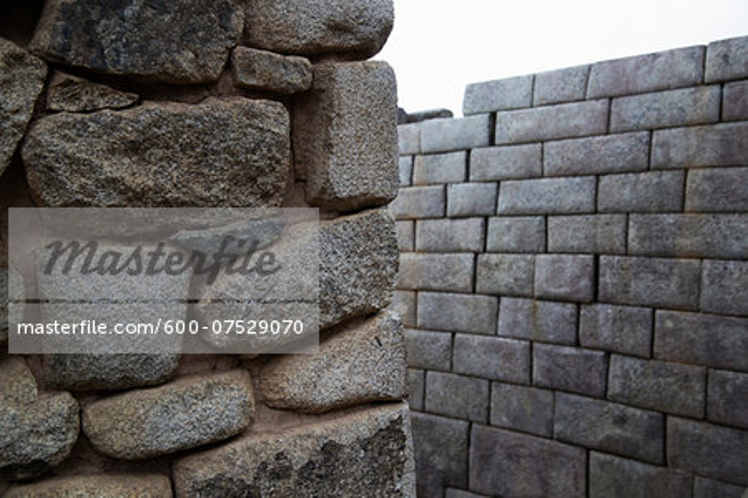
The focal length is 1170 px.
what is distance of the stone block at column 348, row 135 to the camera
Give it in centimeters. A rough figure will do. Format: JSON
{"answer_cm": 203}

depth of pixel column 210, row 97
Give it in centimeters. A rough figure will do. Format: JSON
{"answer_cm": 192}

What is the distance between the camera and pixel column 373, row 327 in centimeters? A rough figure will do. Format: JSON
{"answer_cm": 207}

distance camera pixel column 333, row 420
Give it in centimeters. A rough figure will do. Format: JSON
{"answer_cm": 203}

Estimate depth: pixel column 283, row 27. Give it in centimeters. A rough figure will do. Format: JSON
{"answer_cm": 198}

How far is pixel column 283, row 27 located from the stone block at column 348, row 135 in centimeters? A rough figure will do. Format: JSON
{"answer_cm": 21}

